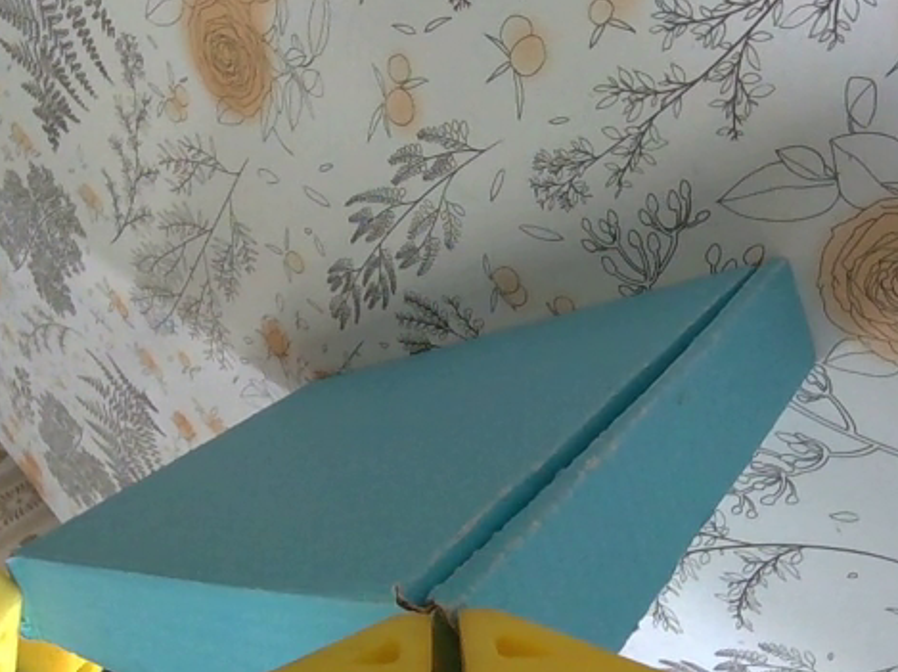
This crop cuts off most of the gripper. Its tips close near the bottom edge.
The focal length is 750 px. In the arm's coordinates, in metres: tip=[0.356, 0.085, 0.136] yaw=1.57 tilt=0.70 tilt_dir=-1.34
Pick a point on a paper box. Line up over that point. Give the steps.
Paper box: pixel (378, 479)
Where the gripper would land: (563, 523)
Error right in the image ~ -0.042 m
Error up in the image ~ -0.017 m (measured in the arm's xy plane; from this camera angle, the point appears above the landing spot)
Image right, in the arm's axes = (cos(yaw), sin(yaw)) = (cos(1.57), sin(1.57)) = (0.001, 1.000)
Image up, in the arm's axes = (-sin(yaw), cos(yaw)) = (-1.000, 0.001)
Move = error right * image right + error up * image up = -0.042 * (0.001, 1.000) + (-0.017) * (-1.000, 0.001) = (0.017, -0.042) m
New position = tip + move = (0.356, 0.085) + (0.017, -0.042) = (0.373, 0.043) m
Distance to move = sqrt(0.017**2 + (-0.042)**2) = 0.045 m
Lined up before moving (within 0.02 m)? 0.045 >= 0.02, so no
